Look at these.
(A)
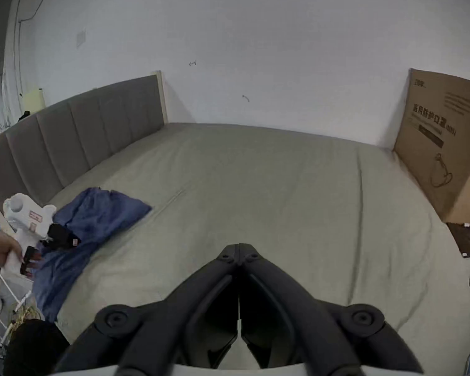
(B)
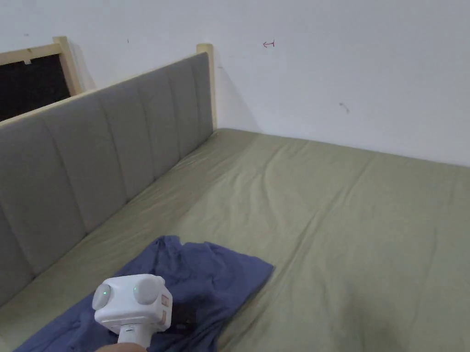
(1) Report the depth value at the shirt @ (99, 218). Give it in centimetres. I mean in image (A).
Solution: 42.2cm
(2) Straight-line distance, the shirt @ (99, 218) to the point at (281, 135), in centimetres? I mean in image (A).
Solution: 87.0cm
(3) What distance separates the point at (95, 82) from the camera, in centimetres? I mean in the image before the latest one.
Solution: 117.9cm
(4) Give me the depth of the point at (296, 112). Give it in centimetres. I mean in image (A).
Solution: 88.6cm
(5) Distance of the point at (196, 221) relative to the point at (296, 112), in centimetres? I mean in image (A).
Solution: 80.2cm
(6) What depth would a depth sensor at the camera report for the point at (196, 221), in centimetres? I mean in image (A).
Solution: 43.2cm
